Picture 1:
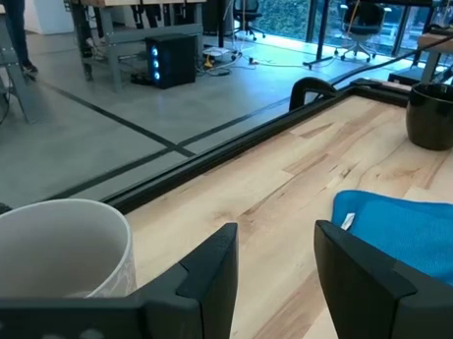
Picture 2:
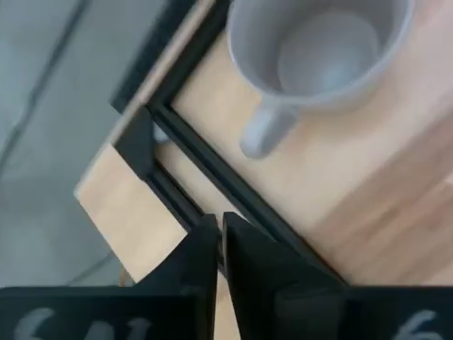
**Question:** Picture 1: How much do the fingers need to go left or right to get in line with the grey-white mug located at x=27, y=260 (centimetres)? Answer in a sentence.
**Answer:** The lateral move that lines the hand up with the grey-white mug located at x=27, y=260 is 16.3 cm to the left.

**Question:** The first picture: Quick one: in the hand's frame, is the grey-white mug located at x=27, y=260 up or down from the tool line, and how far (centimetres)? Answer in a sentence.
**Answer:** To bring the jaws onto the grey-white mug located at x=27, y=260 vertically in the wrist view, the gripper should travel 7.3 cm down.

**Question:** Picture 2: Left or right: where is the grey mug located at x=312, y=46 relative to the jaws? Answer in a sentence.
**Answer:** The grey mug located at x=312, y=46 lies to the gripper's right.

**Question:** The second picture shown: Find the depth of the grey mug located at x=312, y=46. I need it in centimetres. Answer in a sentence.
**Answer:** The grey mug located at x=312, y=46 lies at roughly 26.4 cm from the camera.

